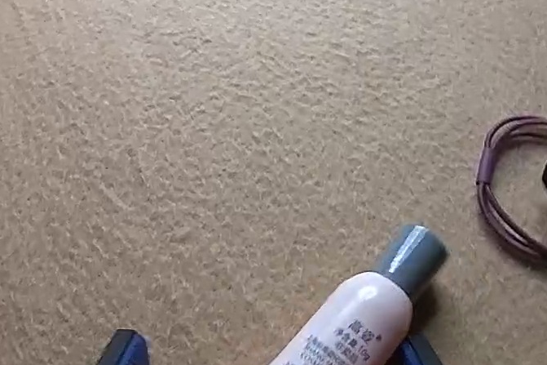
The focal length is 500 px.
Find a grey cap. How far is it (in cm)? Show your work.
Location: (415, 253)
Edges: (392, 243), (434, 275)
Apparent span = √((434 - 392)² + (275 - 243)²) = 53 px
Real span ≈ 1.3 cm
Depth = focal length × real span / apparent span = 500 × 1.3 / 53 = 12.3 cm
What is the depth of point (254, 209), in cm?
14.3
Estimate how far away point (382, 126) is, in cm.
15.3
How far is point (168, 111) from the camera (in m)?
0.158
